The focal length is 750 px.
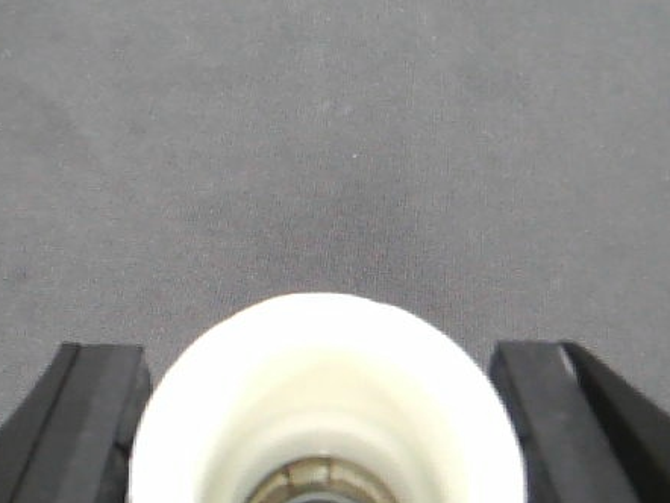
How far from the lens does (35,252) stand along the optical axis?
18.62 inches

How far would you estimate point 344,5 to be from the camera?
62.2cm

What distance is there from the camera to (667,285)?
498 millimetres

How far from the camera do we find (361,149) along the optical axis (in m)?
0.546

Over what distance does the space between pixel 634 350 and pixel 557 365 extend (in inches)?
15.61

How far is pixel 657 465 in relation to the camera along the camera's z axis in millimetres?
84

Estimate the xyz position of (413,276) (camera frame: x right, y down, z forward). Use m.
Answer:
(0.051, 0.016, 0.494)

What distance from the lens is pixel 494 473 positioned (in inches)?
3.56

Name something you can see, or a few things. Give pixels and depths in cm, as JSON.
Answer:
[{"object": "white valve", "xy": [326, 438], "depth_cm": 12.2}]

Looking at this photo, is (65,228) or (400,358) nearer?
(400,358)

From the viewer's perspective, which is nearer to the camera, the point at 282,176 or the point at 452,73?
the point at 282,176

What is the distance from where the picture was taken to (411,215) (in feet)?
1.702

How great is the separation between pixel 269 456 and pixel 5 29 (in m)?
0.564

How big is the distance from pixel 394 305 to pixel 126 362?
0.383 meters

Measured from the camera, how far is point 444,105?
574 millimetres

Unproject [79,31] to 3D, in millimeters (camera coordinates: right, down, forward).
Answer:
(-204, -176, 586)

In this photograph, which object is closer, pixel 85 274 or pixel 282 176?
pixel 85 274
